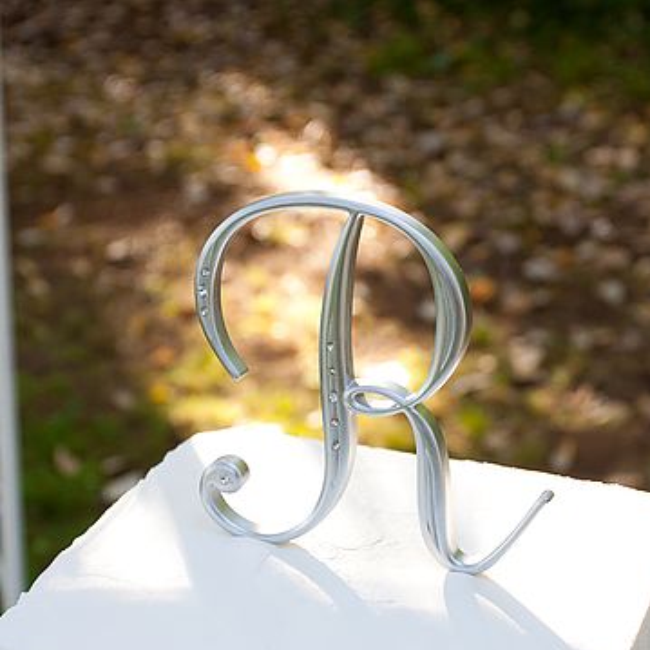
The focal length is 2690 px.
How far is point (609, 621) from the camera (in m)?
0.840
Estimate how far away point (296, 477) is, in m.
0.924
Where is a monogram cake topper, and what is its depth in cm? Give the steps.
Position in the image: (344, 377)
Edges: (294, 196), (446, 565)
Apparent size = sqrt((446 - 294)**2 + (565 - 196)**2) = 399 px
Actual size ~ 12.8 cm
Depth = focal length * actual size / apparent size = 2690 * 12.8 / 399 = 86.3 cm
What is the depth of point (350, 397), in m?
0.872
